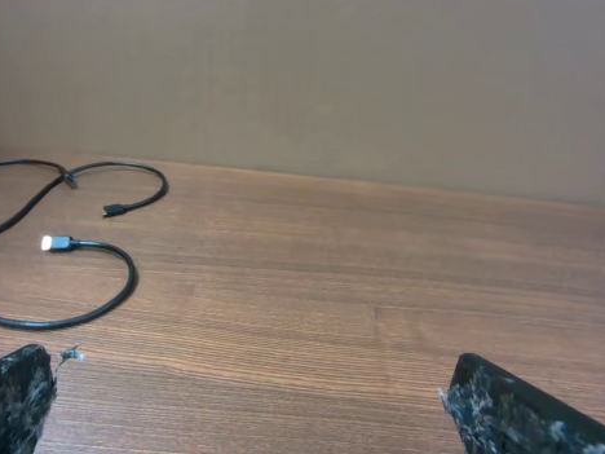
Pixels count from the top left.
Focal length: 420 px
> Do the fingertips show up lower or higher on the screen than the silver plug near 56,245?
Lower
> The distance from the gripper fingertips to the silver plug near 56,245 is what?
Approx. 37.5 cm
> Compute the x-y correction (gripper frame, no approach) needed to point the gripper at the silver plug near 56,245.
Left: 19.9 cm, then down: 13.0 cm
